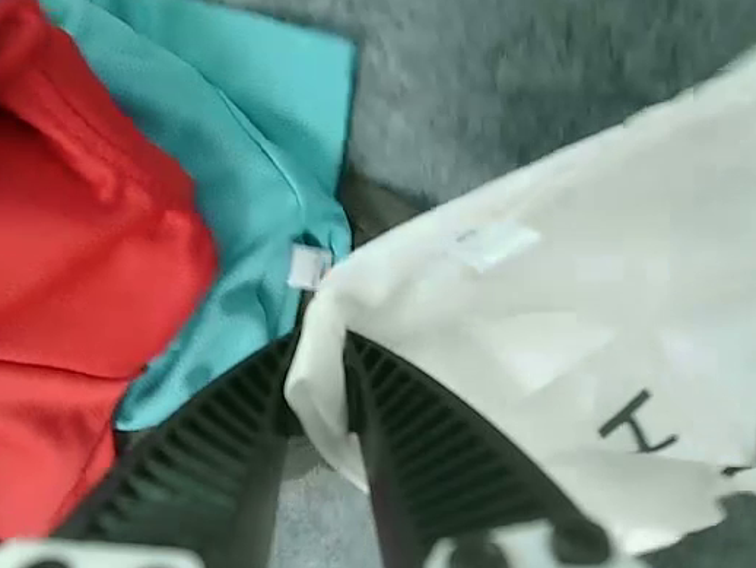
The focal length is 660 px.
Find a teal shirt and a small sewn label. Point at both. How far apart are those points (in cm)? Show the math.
Teal shirt: at (241, 94), depth ≈ 22.8 cm
Small sewn label: at (310, 266), depth ≈ 21.9 cm
Difference across the image ≈ 6.4 cm
Depth difference = 22.8 - 21.9 = 0.9 cm
Total distance = √(difference across the image² + depth difference²) = √(6.4² + 0.9²) = 6.5 cm
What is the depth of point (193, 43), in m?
0.23
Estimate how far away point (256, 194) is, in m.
0.21
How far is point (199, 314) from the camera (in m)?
0.20
